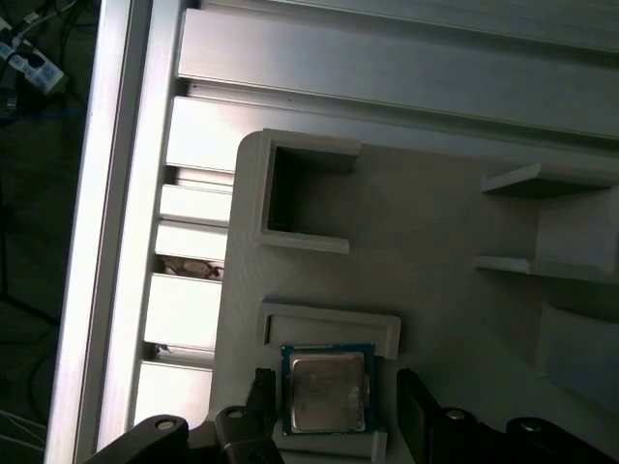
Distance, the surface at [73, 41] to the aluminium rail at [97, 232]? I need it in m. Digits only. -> 1.111
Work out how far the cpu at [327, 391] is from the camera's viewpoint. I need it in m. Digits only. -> 0.152
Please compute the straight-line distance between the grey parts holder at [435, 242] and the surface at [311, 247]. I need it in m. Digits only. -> 0.065
